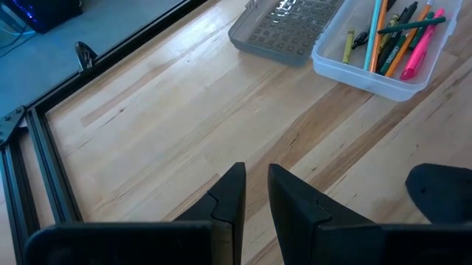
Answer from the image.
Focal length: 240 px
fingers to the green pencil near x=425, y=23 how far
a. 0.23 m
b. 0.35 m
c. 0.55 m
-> b
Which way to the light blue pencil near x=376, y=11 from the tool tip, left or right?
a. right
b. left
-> a
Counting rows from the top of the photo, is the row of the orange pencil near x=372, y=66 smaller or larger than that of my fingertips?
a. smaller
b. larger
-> a
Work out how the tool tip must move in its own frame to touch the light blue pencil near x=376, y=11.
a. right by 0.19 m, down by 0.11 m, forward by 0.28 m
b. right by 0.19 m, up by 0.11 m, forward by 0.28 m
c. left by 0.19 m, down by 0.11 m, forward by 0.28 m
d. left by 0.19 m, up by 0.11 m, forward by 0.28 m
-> b
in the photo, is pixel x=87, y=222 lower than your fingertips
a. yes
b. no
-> a
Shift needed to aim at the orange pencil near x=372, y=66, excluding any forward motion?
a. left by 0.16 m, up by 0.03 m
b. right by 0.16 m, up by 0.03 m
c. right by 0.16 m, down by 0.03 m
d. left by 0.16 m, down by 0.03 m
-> b
